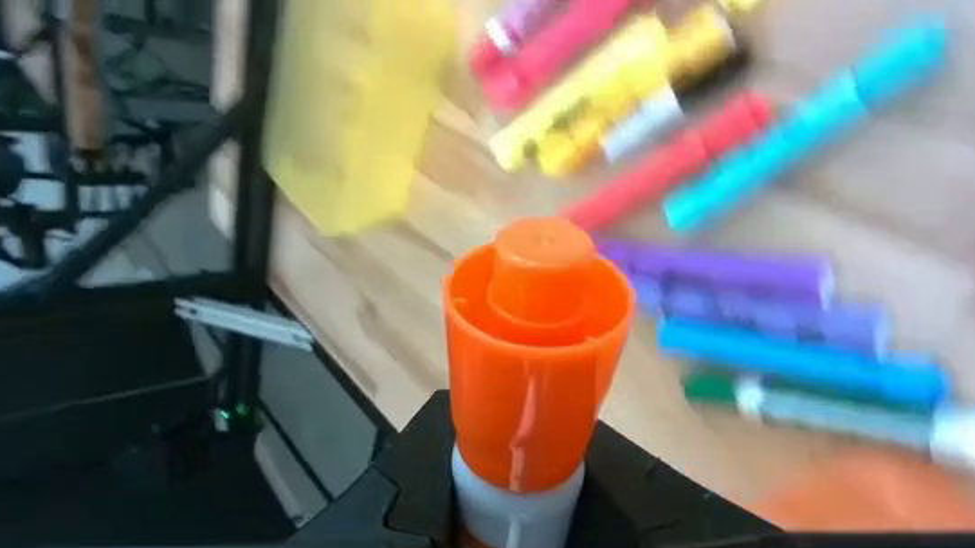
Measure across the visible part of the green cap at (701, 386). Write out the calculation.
True size ≈ 2.4 cm
Edges: (683, 385), (733, 389)
Size in the image = √((733 - 683)² + (389 - 385)²) = 50 px
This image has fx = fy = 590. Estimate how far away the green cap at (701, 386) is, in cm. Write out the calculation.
Distance = focal length · true size / size in the image = 590 · 2.4 / 50 = 28.3 cm
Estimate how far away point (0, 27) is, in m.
1.832
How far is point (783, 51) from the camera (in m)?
0.254
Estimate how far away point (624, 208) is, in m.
0.315
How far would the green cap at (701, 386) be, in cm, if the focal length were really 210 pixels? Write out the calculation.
Distance = focal length · true size / size in the image = 210 · 2.4 / 50 = 10.1 cm
